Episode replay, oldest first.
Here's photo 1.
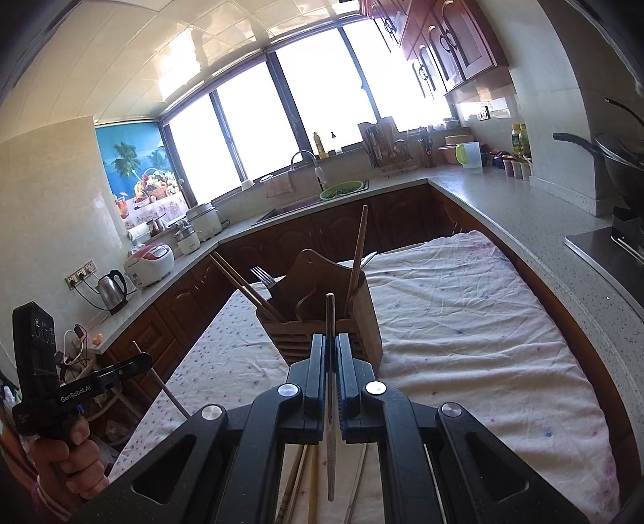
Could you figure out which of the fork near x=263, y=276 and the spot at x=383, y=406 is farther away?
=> The fork near x=263, y=276.
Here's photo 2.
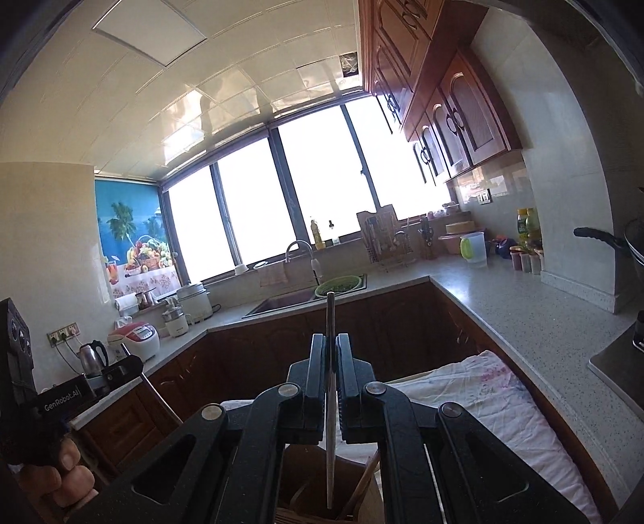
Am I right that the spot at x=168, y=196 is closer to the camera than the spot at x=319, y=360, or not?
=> No.
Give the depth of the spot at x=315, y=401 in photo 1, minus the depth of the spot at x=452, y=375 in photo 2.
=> -16.2 inches.
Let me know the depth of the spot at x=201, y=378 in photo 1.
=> 17.5 inches.
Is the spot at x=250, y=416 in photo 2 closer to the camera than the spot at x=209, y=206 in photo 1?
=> Yes.
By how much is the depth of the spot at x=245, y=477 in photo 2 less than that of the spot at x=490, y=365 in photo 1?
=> 8.8 inches.
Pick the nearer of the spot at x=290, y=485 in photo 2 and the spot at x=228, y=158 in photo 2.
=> The spot at x=290, y=485 in photo 2.
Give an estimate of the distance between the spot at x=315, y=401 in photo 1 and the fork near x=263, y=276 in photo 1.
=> 12.5 inches.
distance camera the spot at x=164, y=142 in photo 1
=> 74.7 inches.
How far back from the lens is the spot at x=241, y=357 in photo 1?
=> 18.7 inches.
